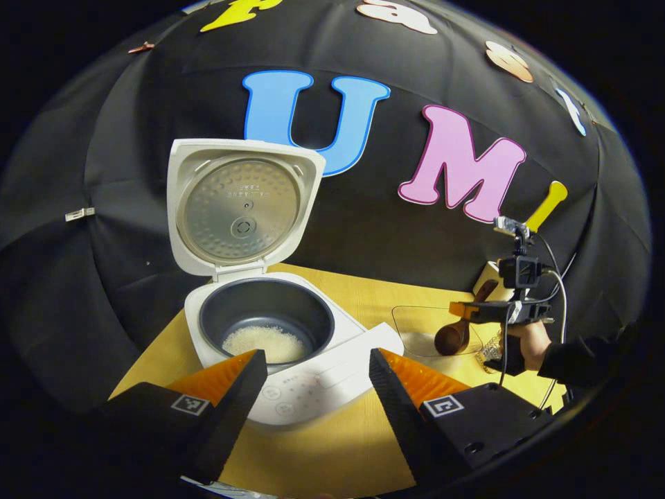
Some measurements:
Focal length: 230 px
Give me the depth of the surface at [427, 112]. Report lengths in inches. Answer: 15.0
Is it more than 7 inches from the camera to the rice cooker at [264, 333]? Answer: yes
Could you figure out which of the surface at [169, 283] and the surface at [439, 135] is farther away? Answer: surface at [169, 283]
How much further from the lens than the surface at [463, 111] is the surface at [422, 326]? Report lengths in inches. Answer: 6.4
Give the depth of the surface at [384, 226] relative to the camera. Report lengths in inches. Answer: 23.1
